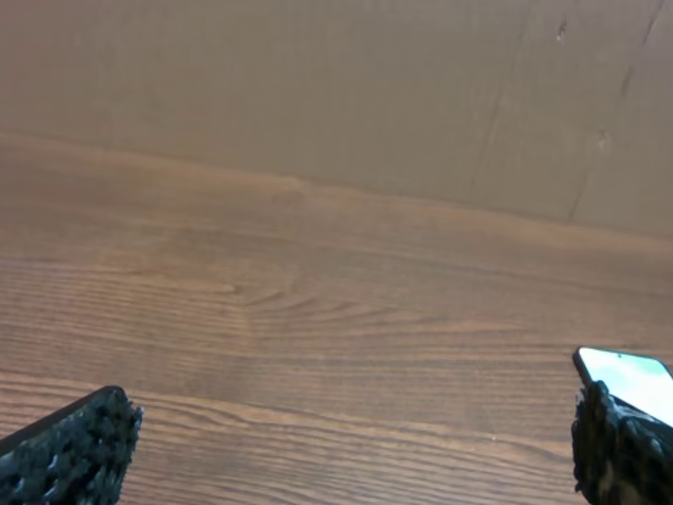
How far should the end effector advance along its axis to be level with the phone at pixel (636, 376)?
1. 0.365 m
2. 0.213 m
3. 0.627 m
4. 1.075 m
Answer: 2
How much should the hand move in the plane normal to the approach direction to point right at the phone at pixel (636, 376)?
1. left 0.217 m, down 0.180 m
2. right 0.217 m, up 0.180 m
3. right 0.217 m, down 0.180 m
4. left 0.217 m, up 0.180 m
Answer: 3
